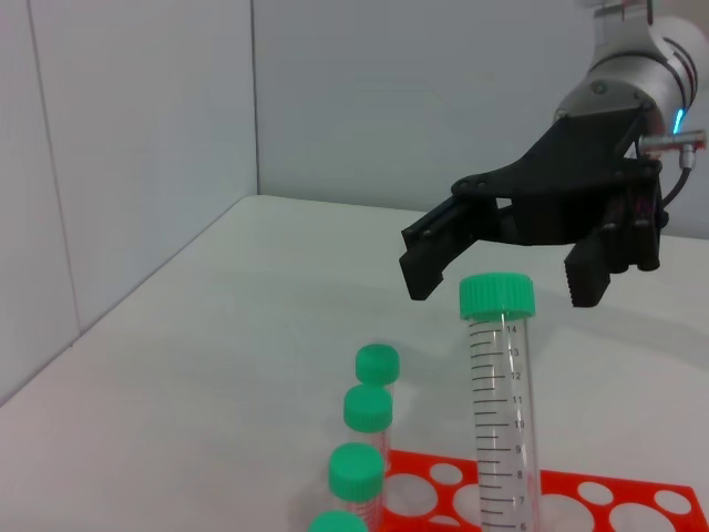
nearest to cam (the surface at <106, 252>|the surface at <523, 122>): The surface at <106, 252>.
lens-to-surface at <389, 119> distance: 0.787 m.
3D distance between the surface at <213, 238> and the surface at <106, 252>: 0.173 m.
the surface at <213, 238> camera depth: 0.712 m.
camera depth of the surface at <462, 487>: 0.325 m.
